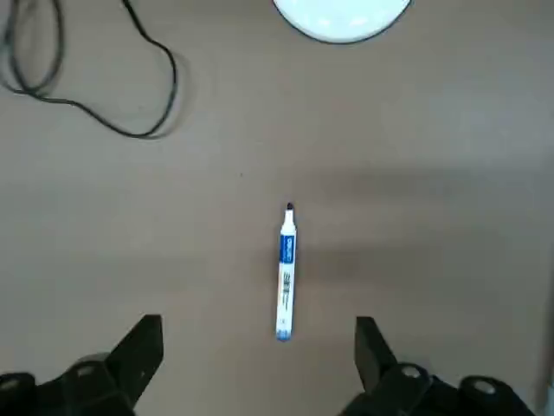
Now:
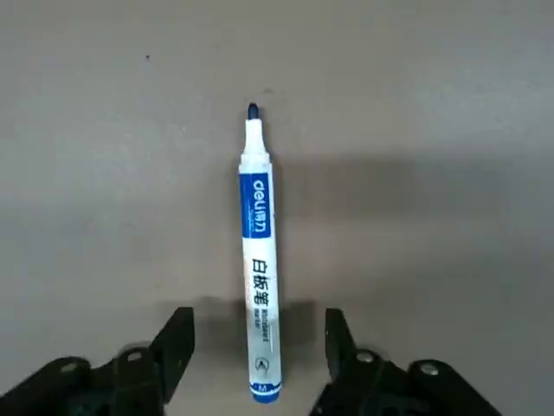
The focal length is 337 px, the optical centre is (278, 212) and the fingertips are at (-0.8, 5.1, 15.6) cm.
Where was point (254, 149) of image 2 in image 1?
[288, 223]
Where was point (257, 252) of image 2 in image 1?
[286, 269]
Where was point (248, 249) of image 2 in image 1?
[282, 267]
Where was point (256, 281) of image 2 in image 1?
[284, 282]
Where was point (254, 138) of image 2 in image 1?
[288, 218]
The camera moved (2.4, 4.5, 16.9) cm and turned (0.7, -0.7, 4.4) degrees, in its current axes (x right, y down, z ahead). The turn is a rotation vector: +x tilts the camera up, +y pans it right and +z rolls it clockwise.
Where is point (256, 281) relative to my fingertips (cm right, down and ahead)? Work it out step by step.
Same point in image 1: (284, 282)
Lens distortion: small
Without the rotation = (284, 282) rotated by (-0.7, 0.7, -4.4) degrees = (294, 286)
Parallax in x = 294 − 256 = 38 px
Pixels from centre = 294 − 278 = 16 px
Depth = (focal length × move right − pixels from centre × move ahead) / parallax = (337 × 2.4 − 16 × 16.9) / 38 = (808.8 − 270.4) / 38 = 538.4 / 38 = 14.2 cm
Right of the camera = (x − centre x) × depth / focal length = (256 − 278) × 14.2 / 337 = -0.9 cm
Down from the camera = (y − centre y) × depth / focal length = (281 − 212) × 14.2 / 337 = 2.9 cm
Offset = (right, down, depth) − fingertips = (-0.9, 2.9, 14.2) − (-0.8, 5.1, 15.6) = (-0.1, -2.2, -1.4) cm
Between the fingers? no
